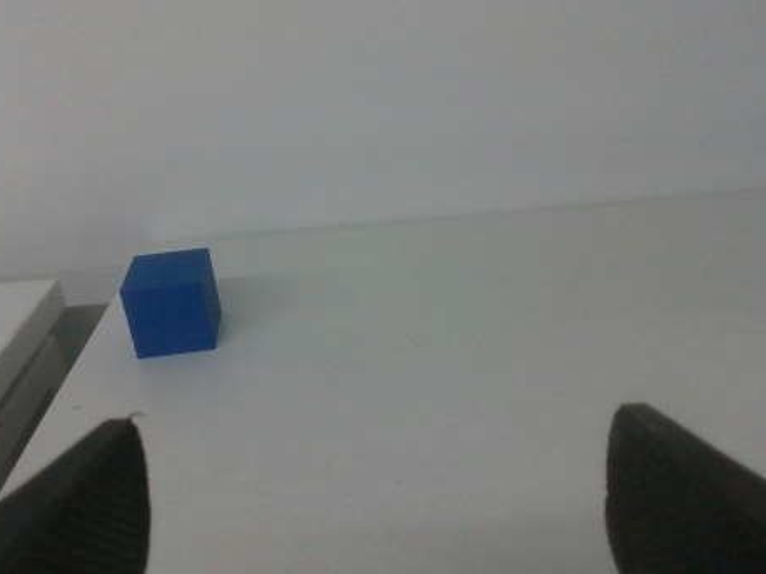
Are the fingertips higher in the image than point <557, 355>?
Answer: No
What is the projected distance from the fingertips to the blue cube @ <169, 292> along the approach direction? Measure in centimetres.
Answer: 32.9 centimetres
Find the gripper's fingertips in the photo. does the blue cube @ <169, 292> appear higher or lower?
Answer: Higher
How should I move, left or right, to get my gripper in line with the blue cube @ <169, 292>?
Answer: Left
